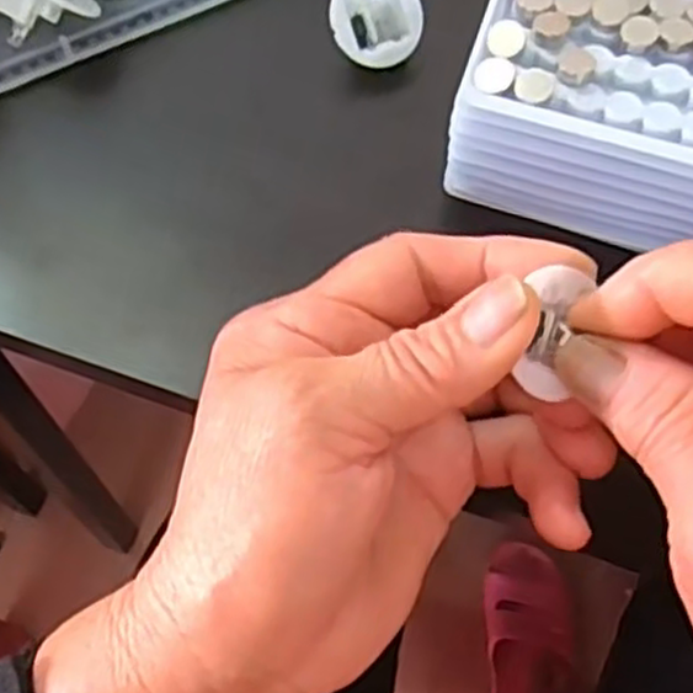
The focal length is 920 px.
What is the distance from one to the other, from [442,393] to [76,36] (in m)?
0.215

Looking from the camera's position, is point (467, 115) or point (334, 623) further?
point (467, 115)

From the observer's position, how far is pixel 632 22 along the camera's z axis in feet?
0.937

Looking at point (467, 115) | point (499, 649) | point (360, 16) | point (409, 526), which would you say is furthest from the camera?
point (499, 649)

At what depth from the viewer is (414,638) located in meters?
0.957

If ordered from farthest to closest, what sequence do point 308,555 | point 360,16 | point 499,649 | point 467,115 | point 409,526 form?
point 499,649 > point 360,16 > point 467,115 > point 409,526 > point 308,555

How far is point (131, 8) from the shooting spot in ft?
1.149

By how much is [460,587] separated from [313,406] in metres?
0.791

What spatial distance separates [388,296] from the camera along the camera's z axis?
0.236m

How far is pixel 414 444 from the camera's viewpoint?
250 millimetres

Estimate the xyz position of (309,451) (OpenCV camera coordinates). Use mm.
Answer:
(-8, 23, 203)

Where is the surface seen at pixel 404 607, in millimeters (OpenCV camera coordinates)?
(15, 68, 235)

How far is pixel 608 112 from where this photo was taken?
27.6 cm

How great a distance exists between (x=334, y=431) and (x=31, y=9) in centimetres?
21.7

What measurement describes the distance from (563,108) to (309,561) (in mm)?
155

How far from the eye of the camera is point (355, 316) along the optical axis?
233 millimetres

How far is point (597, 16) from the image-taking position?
28.7cm

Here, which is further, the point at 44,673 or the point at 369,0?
the point at 369,0

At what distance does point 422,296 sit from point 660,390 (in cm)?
6.5

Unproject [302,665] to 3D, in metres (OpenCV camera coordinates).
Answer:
(-0.011, 0.077, 0.217)

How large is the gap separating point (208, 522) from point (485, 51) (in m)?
0.162

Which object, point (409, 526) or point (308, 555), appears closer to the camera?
point (308, 555)

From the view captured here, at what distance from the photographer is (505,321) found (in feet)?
0.698
